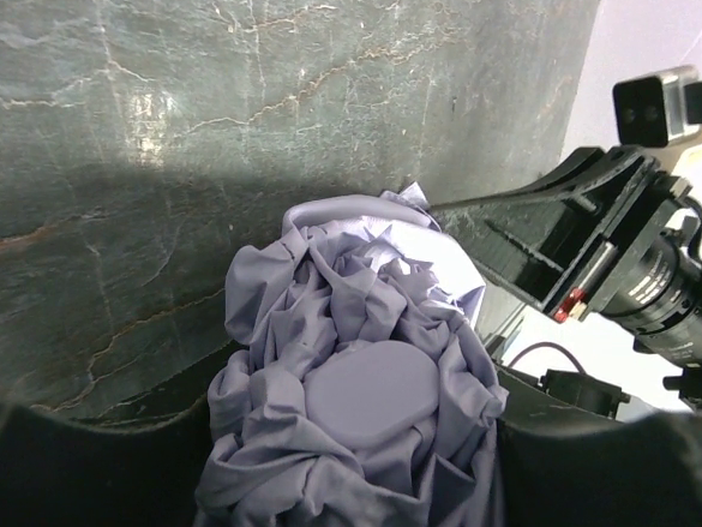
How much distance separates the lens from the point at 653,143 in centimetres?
27.0

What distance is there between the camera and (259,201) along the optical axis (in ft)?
0.490

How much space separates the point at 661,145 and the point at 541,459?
26.0cm

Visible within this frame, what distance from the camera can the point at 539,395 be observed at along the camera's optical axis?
0.266ft

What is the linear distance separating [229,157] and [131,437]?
8.5cm

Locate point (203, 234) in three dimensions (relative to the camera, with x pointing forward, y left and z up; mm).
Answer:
(133, 42, 8)

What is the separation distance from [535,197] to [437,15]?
0.343 feet

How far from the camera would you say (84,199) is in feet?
0.330

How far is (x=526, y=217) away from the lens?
250 mm

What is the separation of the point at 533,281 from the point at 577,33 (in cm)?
46.2

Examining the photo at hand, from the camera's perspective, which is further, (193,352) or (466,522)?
(193,352)

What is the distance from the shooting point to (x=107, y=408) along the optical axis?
0.246ft

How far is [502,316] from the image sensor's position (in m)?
0.632

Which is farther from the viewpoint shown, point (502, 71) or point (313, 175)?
point (502, 71)

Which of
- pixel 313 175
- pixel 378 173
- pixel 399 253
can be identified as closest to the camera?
pixel 399 253

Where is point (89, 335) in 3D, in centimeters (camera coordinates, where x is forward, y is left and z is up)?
(11.0, 6.2, -1.7)

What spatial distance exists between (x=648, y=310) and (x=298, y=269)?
23.7 cm

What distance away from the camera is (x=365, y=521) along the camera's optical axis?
73 millimetres

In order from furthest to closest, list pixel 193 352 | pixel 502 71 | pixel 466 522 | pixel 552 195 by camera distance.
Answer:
pixel 502 71, pixel 552 195, pixel 193 352, pixel 466 522

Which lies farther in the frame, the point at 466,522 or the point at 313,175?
the point at 313,175

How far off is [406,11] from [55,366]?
0.183 meters

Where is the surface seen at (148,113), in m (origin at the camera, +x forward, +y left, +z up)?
(0.108, 0.047, 0.035)

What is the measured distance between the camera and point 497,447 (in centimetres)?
8.3
